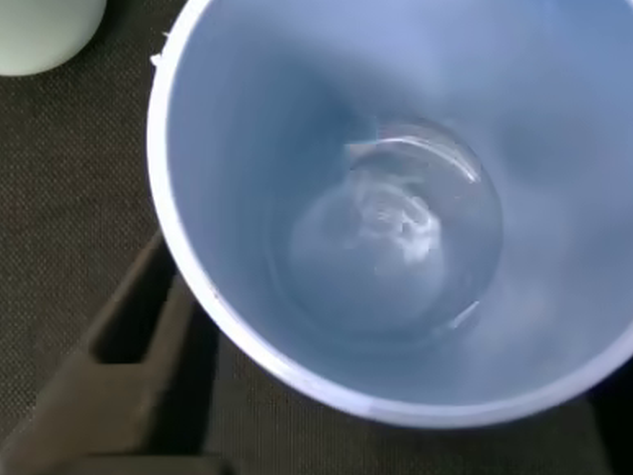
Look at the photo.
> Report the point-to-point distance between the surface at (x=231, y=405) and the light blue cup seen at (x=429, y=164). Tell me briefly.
Roughly 10 cm.
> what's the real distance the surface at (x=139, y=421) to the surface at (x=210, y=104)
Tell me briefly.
About 5 cm.
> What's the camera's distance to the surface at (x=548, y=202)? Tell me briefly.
Roughly 11 cm.
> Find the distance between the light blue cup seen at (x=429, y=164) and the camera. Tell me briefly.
About 14 cm from the camera.
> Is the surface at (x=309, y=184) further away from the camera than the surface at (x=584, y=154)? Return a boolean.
True
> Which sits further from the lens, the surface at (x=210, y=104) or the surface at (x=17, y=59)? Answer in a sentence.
The surface at (x=17, y=59) lies farther out.
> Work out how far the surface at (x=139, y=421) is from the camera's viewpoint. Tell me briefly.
Looks like 7 cm.
